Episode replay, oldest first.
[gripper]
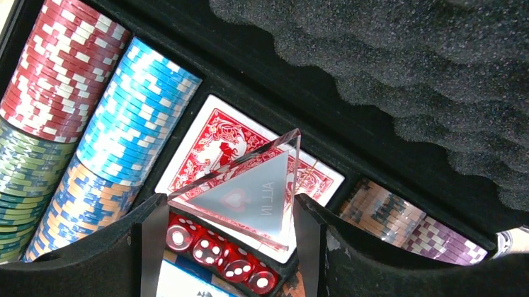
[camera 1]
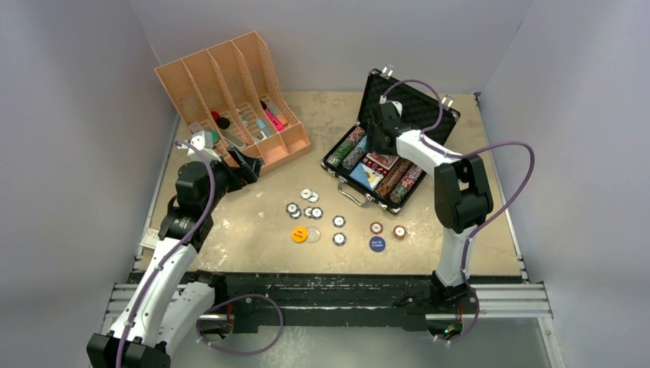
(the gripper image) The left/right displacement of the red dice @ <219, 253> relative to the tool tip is 0.008 metres left.
